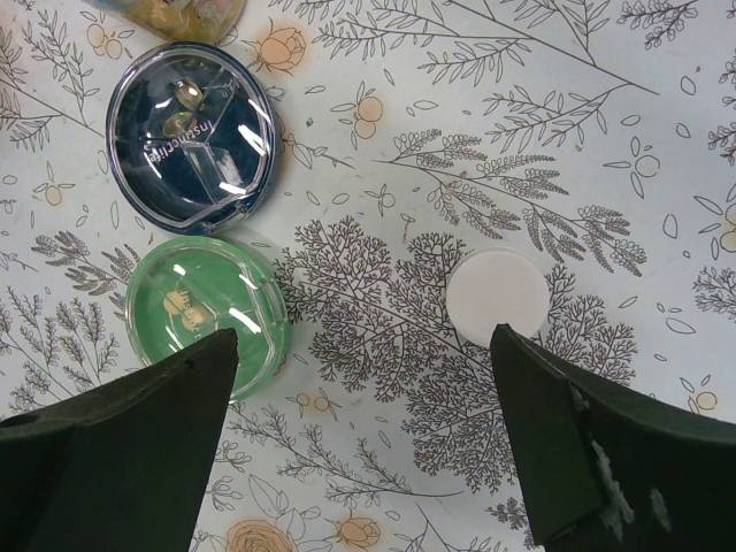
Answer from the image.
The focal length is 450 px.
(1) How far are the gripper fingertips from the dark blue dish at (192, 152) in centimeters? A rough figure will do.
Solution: The straight-line distance between the gripper tips and the dark blue dish is 11 cm.
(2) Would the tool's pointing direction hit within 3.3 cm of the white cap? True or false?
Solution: false
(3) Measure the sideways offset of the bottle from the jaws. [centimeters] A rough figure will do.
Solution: Laterally, the bottle lies away from the gripper tips by 7 cm left.
